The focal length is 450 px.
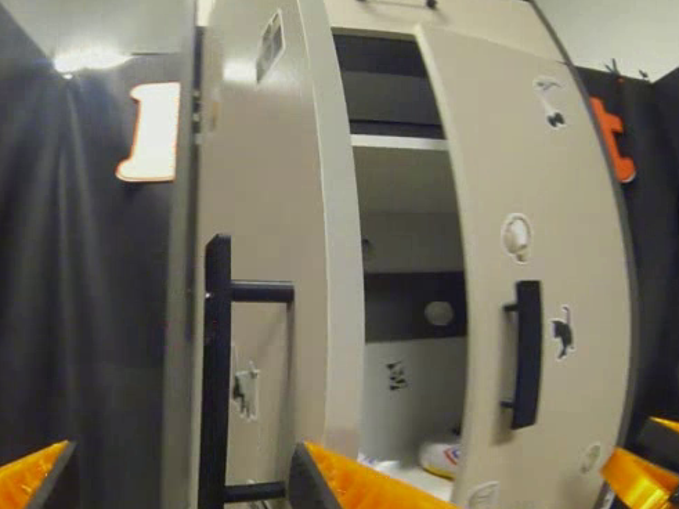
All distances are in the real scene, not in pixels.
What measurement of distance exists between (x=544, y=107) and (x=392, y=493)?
18.51 inches

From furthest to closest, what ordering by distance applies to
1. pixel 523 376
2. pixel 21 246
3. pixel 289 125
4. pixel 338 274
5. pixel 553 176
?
1. pixel 21 246
2. pixel 553 176
3. pixel 523 376
4. pixel 289 125
5. pixel 338 274

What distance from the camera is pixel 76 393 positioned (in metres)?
0.782

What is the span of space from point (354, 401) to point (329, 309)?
0.035m

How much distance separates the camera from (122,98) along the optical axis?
37.16 inches

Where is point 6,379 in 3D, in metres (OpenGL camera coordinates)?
(-0.581, -0.273, -0.602)

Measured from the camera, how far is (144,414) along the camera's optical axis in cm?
83.6

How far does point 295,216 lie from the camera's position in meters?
0.170

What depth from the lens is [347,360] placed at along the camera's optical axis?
13.9 centimetres

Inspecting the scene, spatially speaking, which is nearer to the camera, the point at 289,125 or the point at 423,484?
the point at 289,125

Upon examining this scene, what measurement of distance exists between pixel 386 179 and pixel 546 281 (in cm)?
27.0

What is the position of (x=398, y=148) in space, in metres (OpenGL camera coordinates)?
(0.072, 0.131, -0.482)

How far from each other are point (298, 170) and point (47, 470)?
0.486ft

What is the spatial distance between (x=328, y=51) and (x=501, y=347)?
0.284 m

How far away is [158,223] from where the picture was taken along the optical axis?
3.055ft

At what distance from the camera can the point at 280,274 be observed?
179mm

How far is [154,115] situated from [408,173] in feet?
2.278

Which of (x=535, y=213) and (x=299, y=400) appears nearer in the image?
(x=299, y=400)

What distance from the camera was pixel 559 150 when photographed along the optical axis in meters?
0.423

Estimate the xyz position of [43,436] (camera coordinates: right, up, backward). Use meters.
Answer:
(-0.574, -0.446, -0.690)

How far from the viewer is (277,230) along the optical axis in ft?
0.615

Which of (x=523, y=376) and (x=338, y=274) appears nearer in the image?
(x=338, y=274)

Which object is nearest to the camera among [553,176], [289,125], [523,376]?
[289,125]
